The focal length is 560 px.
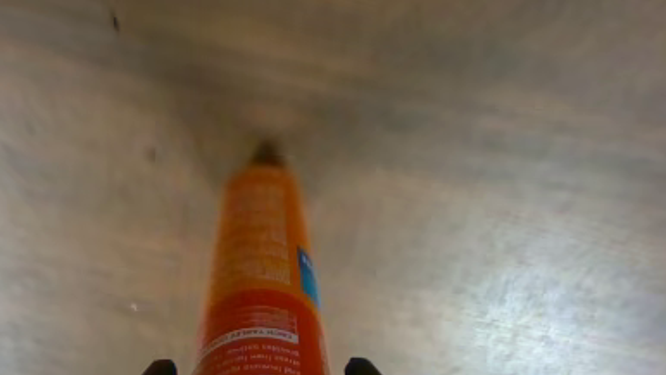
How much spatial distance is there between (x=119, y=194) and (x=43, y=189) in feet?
0.086

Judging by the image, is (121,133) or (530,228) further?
(530,228)

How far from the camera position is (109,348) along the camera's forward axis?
0.217 metres

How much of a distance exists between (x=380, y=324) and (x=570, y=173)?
0.088 meters

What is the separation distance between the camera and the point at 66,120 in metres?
0.173

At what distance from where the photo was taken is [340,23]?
16.9 centimetres

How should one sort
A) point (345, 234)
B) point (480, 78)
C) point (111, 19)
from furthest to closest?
point (345, 234), point (480, 78), point (111, 19)

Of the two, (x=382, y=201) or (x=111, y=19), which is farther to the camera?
(x=382, y=201)

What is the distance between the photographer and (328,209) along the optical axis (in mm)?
197

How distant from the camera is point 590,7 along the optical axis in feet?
0.573

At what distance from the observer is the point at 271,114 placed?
0.179 metres

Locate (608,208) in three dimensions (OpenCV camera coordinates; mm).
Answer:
(95, 7, 208)

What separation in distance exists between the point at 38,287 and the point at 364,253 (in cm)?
12.4

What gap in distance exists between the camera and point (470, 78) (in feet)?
0.593

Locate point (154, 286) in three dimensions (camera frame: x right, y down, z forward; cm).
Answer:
(-6.8, 3.7, 20.5)

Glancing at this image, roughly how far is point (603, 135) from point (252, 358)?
0.152 metres

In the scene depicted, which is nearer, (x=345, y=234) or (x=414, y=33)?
(x=414, y=33)

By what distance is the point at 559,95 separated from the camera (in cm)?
18.7

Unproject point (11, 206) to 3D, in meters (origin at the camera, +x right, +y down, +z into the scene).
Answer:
(-0.113, 0.007, 0.184)

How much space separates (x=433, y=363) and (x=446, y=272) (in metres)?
0.046

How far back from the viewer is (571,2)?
0.174m

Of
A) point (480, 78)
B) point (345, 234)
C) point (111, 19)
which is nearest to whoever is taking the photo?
point (111, 19)

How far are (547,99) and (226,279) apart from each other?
0.123 metres
